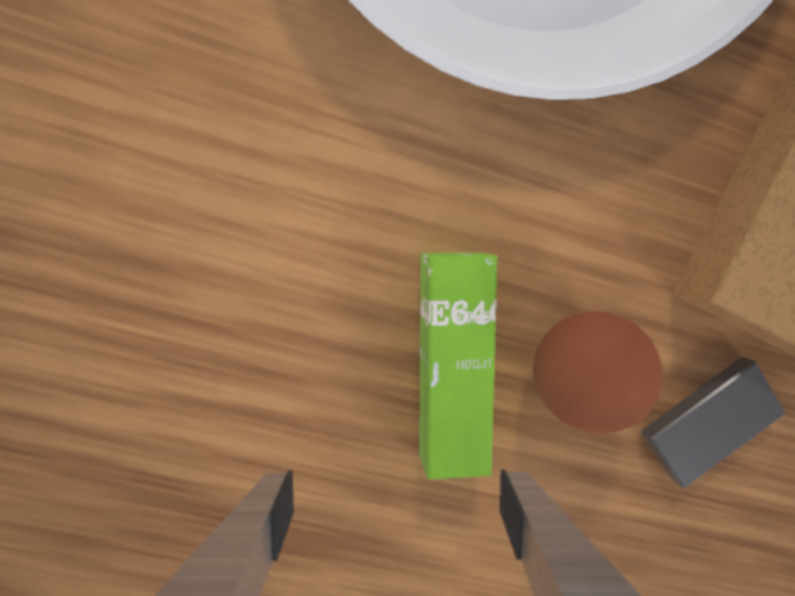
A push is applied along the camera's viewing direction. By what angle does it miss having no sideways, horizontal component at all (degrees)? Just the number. 10
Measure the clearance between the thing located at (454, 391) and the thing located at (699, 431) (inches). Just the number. 3
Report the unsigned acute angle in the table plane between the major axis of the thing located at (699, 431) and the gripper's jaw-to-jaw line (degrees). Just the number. 35
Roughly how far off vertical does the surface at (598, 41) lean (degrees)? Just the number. 66
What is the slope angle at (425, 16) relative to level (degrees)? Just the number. 27
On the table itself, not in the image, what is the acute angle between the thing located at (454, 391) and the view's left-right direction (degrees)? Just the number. 90
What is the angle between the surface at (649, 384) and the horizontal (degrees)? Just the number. 23
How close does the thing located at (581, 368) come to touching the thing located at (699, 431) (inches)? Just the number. 1
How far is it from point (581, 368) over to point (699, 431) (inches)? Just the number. 3
